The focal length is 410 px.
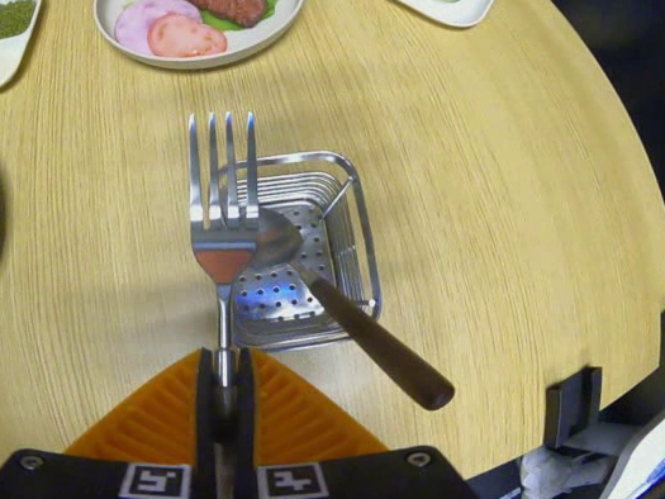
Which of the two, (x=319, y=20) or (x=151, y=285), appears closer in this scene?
(x=151, y=285)

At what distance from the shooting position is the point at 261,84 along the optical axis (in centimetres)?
30.6

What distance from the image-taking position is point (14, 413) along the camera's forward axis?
0.797 ft

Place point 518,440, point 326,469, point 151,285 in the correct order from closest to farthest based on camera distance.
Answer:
point 326,469 < point 151,285 < point 518,440

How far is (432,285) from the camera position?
1.012ft

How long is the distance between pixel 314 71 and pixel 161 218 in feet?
0.609

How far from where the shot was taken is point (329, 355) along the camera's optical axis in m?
0.286

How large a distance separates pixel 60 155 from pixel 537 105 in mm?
435

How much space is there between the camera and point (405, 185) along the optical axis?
0.315 metres

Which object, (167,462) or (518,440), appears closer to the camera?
(167,462)

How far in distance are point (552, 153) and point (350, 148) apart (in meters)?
0.198

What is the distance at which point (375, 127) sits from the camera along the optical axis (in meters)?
0.316

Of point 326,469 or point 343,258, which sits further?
point 343,258

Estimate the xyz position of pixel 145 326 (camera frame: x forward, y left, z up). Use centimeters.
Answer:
(26.9, 12.8, -6.7)

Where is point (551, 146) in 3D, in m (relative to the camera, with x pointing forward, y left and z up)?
(0.341, -0.212, 0.096)

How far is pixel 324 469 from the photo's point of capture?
0.252 ft

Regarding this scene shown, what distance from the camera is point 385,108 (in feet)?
1.048

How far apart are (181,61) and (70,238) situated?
0.185 metres

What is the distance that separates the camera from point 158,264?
27.7cm

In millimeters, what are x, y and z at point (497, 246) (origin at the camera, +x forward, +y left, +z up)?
(321, -135, -2)

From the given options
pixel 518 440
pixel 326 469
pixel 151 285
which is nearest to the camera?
pixel 326 469

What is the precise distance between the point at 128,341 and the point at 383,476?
9.74 inches

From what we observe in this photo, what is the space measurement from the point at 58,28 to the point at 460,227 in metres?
0.433
